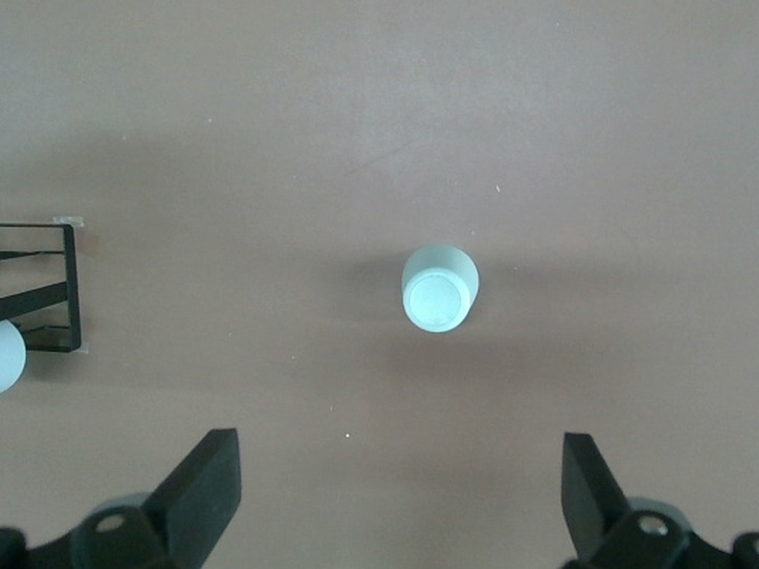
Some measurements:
gripper move toward the pale blue cup at [441, 273]	Right: 1.2 cm, then up: 0.2 cm, then forward: 30.1 cm.
